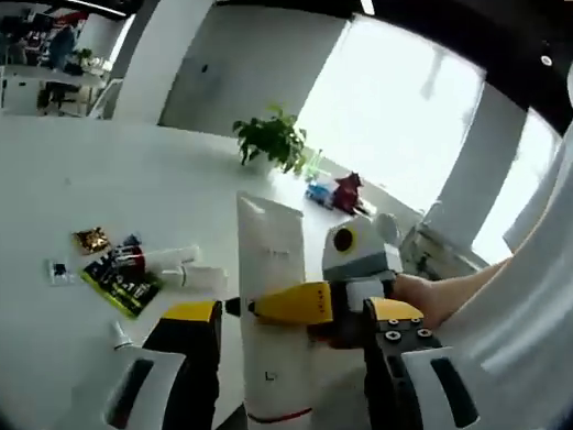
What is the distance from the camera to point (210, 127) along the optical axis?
3.073m

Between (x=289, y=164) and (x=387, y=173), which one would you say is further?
(x=387, y=173)

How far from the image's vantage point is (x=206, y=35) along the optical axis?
2.828m

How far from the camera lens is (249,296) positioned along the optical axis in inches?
5.13

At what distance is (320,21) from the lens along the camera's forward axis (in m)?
2.185

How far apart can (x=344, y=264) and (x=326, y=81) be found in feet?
8.972

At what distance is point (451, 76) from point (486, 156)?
38.20 inches

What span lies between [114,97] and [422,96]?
3.523m

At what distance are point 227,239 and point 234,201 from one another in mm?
230

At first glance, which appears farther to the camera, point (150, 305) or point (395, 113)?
point (395, 113)

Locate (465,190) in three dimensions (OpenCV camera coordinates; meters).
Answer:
(1.879, -0.210, 1.908)

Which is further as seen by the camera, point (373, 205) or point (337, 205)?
point (373, 205)

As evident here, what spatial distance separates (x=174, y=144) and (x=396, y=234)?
1061 millimetres

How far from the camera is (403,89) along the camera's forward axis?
81.09 inches

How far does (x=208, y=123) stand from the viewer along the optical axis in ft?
10.090

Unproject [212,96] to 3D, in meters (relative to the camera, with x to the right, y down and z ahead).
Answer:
(-1.083, -1.707, 2.958)

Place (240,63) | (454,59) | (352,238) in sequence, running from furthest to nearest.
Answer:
(240,63) > (454,59) > (352,238)

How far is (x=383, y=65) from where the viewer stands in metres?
2.082

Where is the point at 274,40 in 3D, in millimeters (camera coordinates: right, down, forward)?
(-167, -2315, 2470)

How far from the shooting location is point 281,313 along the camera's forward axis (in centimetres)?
11.8

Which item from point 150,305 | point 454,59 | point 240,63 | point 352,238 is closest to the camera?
point 352,238

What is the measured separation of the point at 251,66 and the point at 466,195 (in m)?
3.088

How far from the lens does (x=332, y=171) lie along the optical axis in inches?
100.50
